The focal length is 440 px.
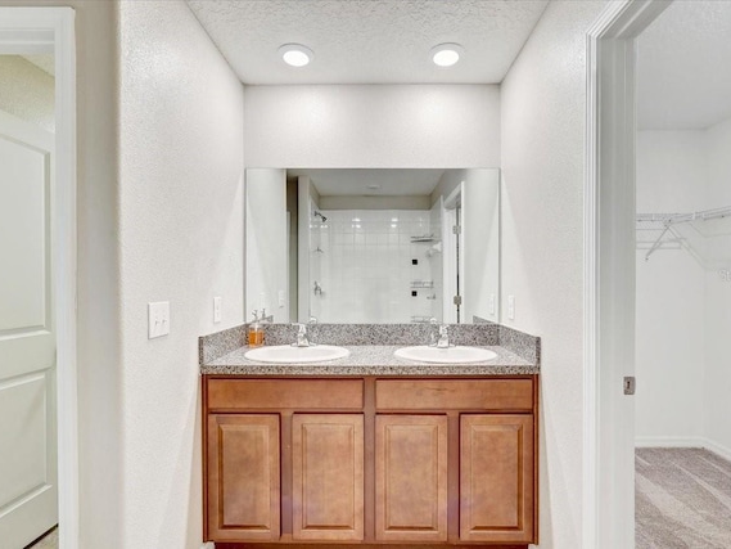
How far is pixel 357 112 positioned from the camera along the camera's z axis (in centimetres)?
242

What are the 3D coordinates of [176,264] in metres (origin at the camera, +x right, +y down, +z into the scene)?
(-0.71, -0.04, 1.66)

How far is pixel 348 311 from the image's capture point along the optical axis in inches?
97.2

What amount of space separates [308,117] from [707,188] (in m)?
2.96

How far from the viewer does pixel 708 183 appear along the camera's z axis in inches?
126

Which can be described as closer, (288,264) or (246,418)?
(246,418)

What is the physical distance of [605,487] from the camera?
52.6 inches

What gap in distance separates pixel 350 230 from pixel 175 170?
105 cm

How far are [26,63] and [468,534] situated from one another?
10.0 feet

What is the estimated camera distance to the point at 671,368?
3235 mm

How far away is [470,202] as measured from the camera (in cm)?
244

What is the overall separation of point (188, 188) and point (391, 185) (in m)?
1.11

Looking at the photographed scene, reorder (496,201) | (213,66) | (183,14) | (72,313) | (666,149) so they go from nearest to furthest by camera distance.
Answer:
1. (72,313)
2. (183,14)
3. (213,66)
4. (496,201)
5. (666,149)

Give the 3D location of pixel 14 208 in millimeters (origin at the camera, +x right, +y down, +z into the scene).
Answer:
(-1635, -306, 2074)

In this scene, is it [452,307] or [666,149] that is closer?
[452,307]

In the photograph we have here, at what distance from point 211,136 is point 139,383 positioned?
44.7 inches

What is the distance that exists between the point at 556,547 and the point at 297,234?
6.21 ft

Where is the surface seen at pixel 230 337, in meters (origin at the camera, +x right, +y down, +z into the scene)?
(-0.67, 0.31, 2.19)

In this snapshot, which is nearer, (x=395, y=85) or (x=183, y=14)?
(x=183, y=14)

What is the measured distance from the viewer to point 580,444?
1452mm

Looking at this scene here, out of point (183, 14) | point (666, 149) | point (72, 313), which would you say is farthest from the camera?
point (666, 149)

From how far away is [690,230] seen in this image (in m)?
3.21

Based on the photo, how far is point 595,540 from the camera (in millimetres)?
1349
